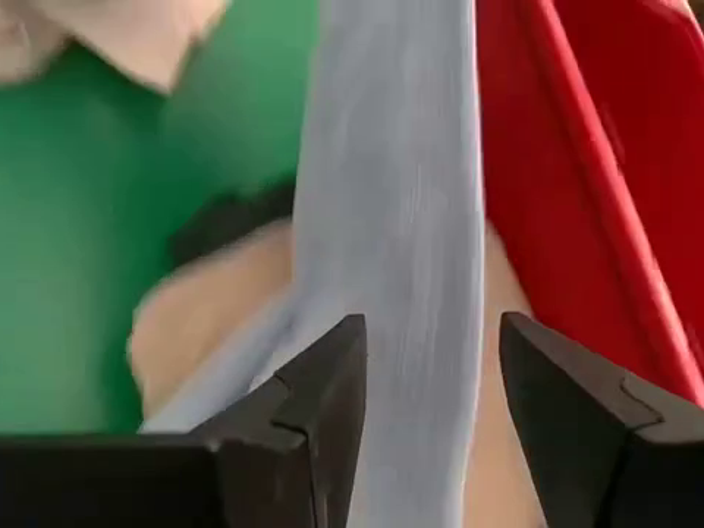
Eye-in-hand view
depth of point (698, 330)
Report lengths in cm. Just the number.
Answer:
60.5
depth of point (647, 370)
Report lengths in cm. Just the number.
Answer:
32.4
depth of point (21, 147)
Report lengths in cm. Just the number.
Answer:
30.1
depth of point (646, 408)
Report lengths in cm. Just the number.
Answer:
6.0
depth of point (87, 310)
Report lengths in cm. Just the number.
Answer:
29.4
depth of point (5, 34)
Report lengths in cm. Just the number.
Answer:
29.9
